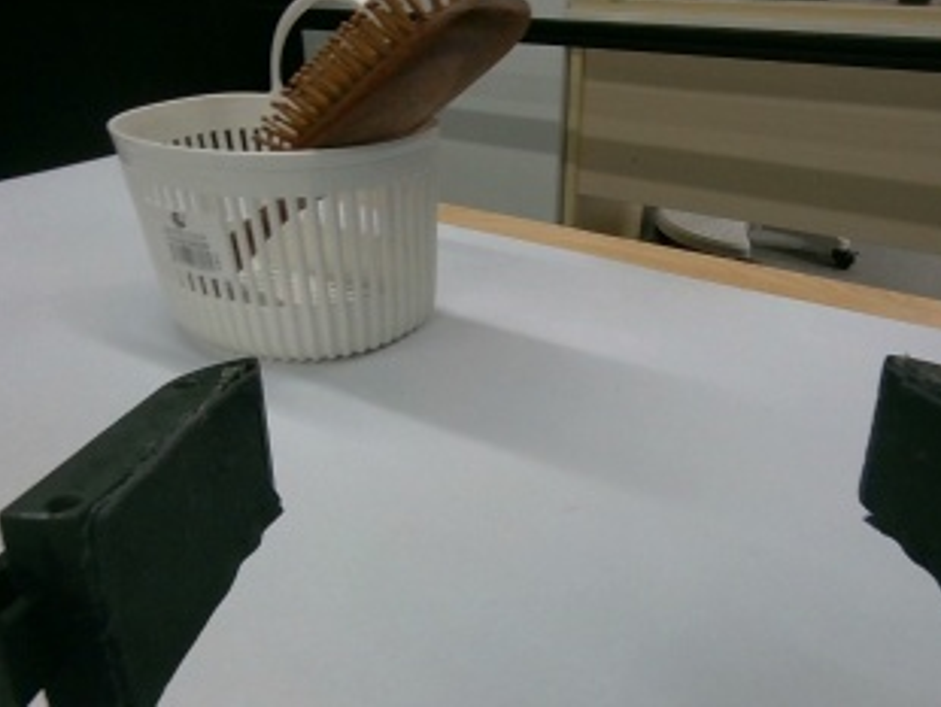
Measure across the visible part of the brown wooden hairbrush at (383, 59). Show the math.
Actual size ≈ 5.0 cm
Endpoints: (348, 22), (436, 114)
Size in pixels = sqrt((436 - 348)^2 + (114 - 22)^2) = 127 px
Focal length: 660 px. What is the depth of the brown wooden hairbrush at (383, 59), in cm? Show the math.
Distance from the camera = focal length * actual size / size in pixels = 660 * 5.0 / 127 = 26.0 cm
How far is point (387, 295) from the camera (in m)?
0.310
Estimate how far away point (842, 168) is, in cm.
126.1
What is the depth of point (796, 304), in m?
0.377
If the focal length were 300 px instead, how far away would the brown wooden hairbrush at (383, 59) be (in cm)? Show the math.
Distance from the camera = focal length * actual size / size in pixels = 300 * 5.0 / 127 = 11.8 cm
